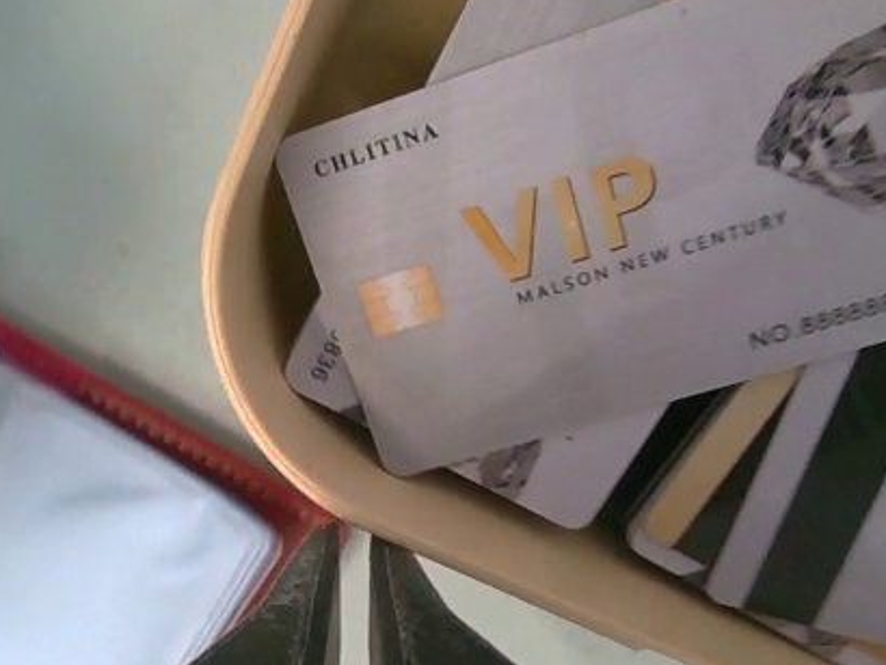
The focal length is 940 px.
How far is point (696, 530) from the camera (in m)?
0.15
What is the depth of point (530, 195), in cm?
13.3
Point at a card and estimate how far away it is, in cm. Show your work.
Location: (688, 286)
Edge pixels: (585, 32), (695, 391)
Size in the image = √((695 - 585)² + (391 - 32)²) = 375 px
Actual size ≈ 5.5 cm
Distance from the camera = focal length · actual size / size in the image = 940 · 5.5 / 375 = 13.8 cm
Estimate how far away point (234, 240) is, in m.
0.13
